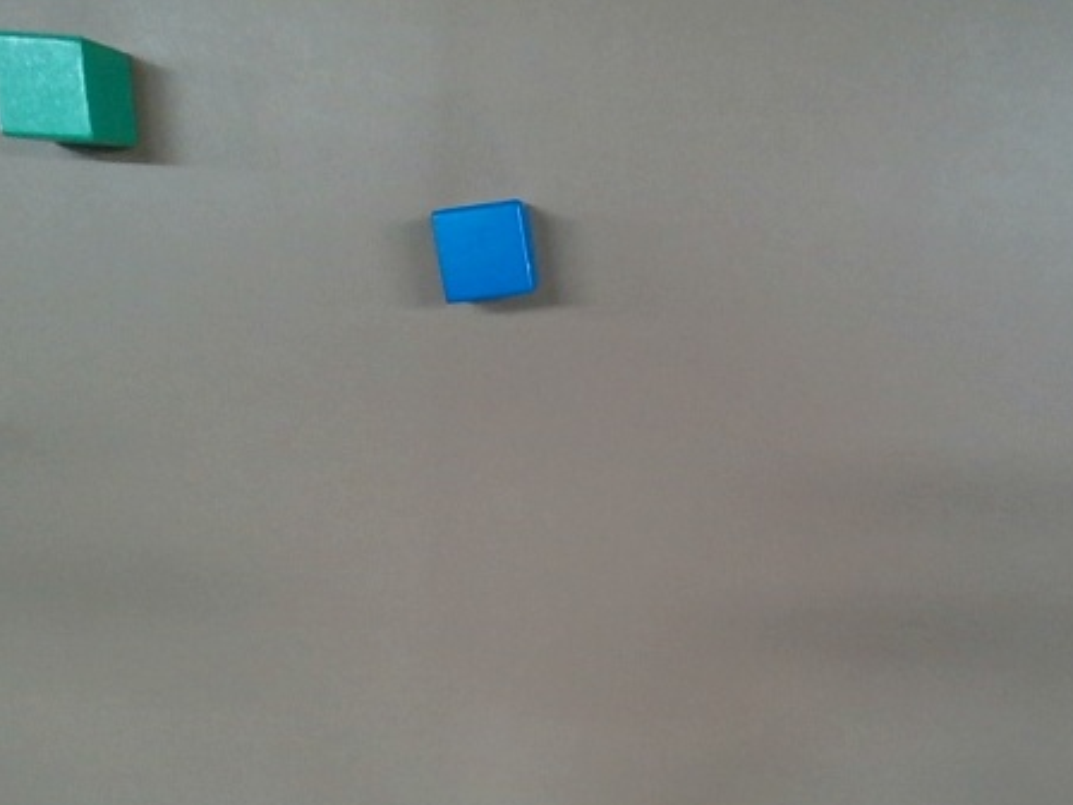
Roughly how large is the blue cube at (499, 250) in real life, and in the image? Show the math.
Actual size ≈ 5.5 cm
Opposite edges: (437, 260), (534, 246)
Size in the image = √((534 − 437)² + (260 − 246)²) = 98 px
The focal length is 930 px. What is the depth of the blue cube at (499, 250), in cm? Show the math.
Depth = focal length × actual size ÷ size in the image = 930 × 5.5 ÷ 98 = 52.2 cm
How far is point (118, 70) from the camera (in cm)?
50.7
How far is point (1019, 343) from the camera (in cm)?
57.5
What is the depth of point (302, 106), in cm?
52.7
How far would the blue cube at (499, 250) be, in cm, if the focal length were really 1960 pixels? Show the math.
Depth = focal length × actual size ÷ size in the image = 1960 × 5.5 ÷ 98 = 110.0 cm
